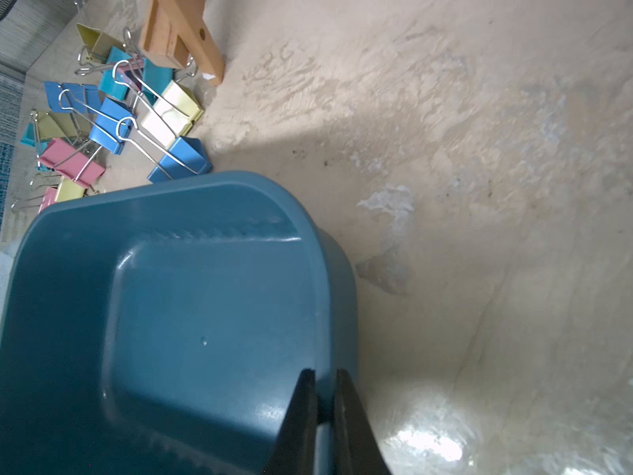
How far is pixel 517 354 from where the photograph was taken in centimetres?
11.7

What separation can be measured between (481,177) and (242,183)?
0.12 m

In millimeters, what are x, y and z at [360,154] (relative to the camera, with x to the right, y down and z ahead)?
(28, -49, 168)

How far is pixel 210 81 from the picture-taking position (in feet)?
0.83

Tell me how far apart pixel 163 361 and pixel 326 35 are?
257 mm

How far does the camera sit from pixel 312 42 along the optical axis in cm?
20.0

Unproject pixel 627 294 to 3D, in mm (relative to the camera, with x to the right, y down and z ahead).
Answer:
(122, 21, 100)

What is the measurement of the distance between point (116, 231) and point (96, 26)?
422 mm

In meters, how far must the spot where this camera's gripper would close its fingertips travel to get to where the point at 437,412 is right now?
0.07

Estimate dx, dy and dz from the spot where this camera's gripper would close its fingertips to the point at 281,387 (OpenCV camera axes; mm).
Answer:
(-24, 34, 67)

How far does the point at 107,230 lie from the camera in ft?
0.71

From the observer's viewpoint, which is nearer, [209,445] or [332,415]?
[332,415]

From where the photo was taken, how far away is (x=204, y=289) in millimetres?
201

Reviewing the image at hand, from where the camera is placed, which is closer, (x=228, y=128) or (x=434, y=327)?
(x=434, y=327)

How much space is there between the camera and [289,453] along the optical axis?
0.201 ft

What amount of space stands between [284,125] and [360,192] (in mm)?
84

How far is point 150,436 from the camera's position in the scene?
0.641 ft

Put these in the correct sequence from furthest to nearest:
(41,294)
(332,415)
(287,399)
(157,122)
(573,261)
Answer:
1. (157,122)
2. (41,294)
3. (287,399)
4. (573,261)
5. (332,415)

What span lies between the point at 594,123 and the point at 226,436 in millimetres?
248

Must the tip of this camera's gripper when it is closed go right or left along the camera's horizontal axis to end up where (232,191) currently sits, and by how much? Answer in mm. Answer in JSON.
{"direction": "left", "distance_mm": 42}

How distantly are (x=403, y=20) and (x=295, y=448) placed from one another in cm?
20.9

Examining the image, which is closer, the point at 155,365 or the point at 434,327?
the point at 434,327

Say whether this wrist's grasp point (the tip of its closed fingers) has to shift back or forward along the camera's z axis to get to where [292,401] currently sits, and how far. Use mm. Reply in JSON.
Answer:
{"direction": "back", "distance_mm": 17}

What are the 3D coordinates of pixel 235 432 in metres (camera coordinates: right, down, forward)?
(-0.050, 0.113, 0.169)

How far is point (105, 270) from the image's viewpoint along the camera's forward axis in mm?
232

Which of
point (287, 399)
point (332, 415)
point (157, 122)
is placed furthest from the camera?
point (157, 122)

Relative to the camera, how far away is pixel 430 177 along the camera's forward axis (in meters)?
0.14
